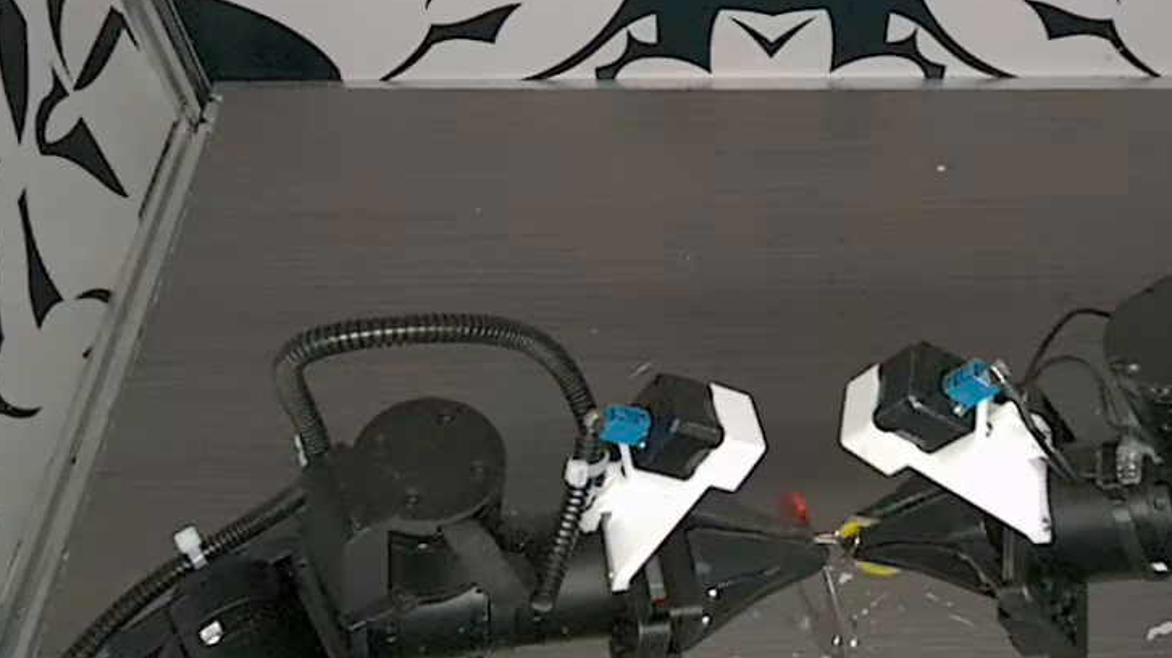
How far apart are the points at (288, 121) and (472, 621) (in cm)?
82.9
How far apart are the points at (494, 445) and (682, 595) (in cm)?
10.4
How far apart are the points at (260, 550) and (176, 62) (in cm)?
84.7
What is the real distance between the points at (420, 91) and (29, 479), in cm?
49.7
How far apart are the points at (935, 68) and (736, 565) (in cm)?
83.5
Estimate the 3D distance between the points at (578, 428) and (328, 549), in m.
0.100
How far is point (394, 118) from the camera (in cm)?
125.0
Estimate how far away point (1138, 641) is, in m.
0.877
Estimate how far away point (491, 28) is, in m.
1.222
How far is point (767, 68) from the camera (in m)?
1.264
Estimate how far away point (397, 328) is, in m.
0.386
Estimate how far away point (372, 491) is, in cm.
44.1
